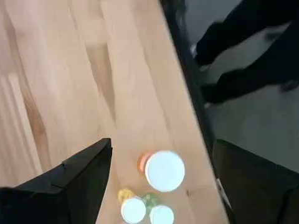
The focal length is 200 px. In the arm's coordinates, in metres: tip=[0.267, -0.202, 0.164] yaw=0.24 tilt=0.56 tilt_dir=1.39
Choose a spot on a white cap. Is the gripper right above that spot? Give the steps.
White cap: at (165, 170)
Going straight down, the gripper lands at: (122, 147)
Gap right in the picture: about 0.041 m
Gap up in the picture: about -0.026 m
Picture right, in the arm's axes = (cos(yaw), sin(yaw)) = (cos(0.24), sin(0.24)) = (0.971, 0.238)
Picture up, in the arm's axes = (-sin(yaw), cos(yaw)) = (-0.238, 0.971)
Move = gap right * picture right + gap up * picture up = 0.041 * (0.971, 0.238) + (-0.026) * (-0.238, 0.971) = (0.046, -0.015) m
Target = tip + move = (0.267, -0.202) + (0.046, -0.015) = (0.313, -0.217) m
Distance to move = sqrt(0.046^2 + (-0.015)^2) = 0.048 m
Lined up (within 0.02 m)? 0.048 >= 0.02, so no
